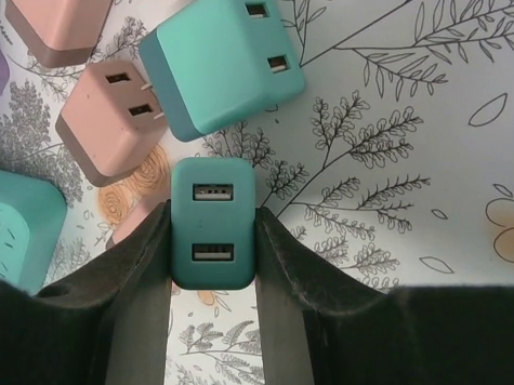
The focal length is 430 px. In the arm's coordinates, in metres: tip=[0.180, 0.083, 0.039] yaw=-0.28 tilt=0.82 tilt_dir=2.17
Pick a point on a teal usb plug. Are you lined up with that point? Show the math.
Teal usb plug: at (214, 210)
Spot straight below the gripper: (262, 186)
Error right in the picture ≈ 0.012 m (as if seen from straight overhead; perspective puts the point's pixel left of the landing spot)
Error up in the picture ≈ 0.012 m (as if seen from straight overhead; perspective puts the point's pixel below the landing spot)
Picture right, in the arm's axes = (cos(yaw), sin(yaw)) = (cos(-0.28), sin(-0.28)) = (0.961, -0.276)
Picture up, in the arm's axes = (-sin(yaw), cos(yaw)) = (0.276, 0.961)
Move = error right × picture right + error up × picture up = 0.012 × (0.961, -0.276) + 0.012 × (0.276, 0.961) = (0.015, 0.008) m
Target = tip + move = (0.180, 0.083) + (0.015, 0.008) = (0.195, 0.091) m
Distance to move = √(0.015² + 0.008²) = 0.017 m
Lined up (within 0.02 m)? 0.017 < 0.02, so yes
